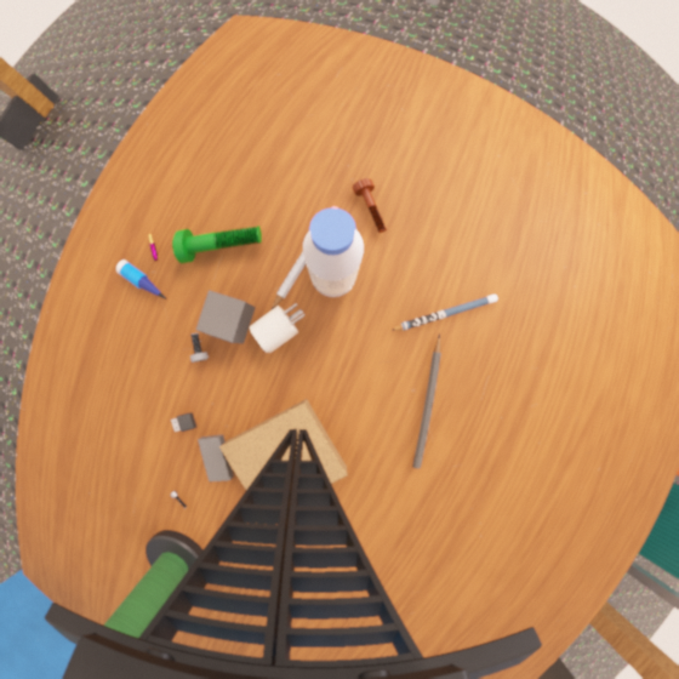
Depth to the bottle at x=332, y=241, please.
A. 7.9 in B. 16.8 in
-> A
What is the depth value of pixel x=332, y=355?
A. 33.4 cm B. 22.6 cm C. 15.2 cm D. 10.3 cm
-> A
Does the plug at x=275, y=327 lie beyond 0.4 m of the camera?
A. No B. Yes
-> A
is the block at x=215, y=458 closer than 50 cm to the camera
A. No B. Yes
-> B
